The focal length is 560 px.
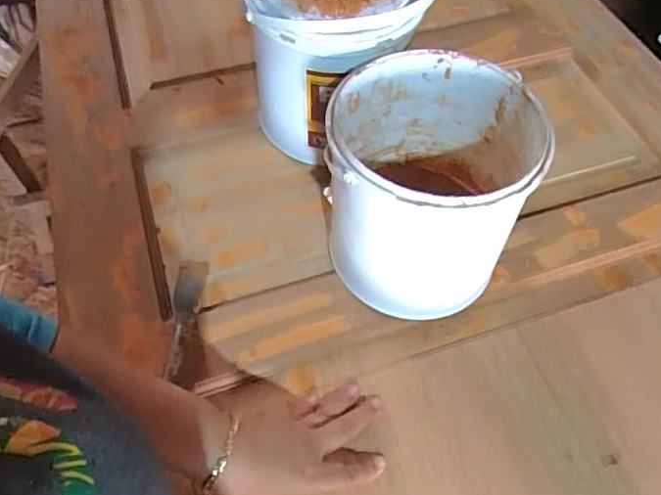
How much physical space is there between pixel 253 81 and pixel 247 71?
0.77 inches

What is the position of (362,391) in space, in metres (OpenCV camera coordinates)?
(0.030, 0.131, 0.538)

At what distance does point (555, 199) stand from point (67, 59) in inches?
26.06

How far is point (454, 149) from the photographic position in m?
0.591

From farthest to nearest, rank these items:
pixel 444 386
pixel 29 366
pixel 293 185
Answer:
pixel 293 185
pixel 444 386
pixel 29 366

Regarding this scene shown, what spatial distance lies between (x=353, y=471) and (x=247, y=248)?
24.5 cm

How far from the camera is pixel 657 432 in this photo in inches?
21.06

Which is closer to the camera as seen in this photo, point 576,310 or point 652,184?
point 576,310

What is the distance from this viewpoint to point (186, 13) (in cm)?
79.8

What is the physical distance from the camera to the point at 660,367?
56.6 cm

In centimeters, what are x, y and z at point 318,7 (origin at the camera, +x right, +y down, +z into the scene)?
(-1.1, -22.4, 50.4)

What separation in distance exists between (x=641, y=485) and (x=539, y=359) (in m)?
0.127

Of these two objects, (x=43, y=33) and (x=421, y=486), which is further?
(x=43, y=33)

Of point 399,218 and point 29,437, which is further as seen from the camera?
point 399,218

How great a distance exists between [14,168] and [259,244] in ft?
2.994

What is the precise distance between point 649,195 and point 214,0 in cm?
64.1

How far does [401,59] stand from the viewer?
0.506 metres

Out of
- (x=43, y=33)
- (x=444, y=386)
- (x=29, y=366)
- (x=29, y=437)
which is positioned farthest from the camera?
(x=43, y=33)

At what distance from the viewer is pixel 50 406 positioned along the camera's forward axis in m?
0.249

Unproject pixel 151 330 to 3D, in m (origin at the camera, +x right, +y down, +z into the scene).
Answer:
(-0.173, 0.078, 0.553)

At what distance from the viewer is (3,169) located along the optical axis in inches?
48.31

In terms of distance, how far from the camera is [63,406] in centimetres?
25.7

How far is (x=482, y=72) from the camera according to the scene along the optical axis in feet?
1.663
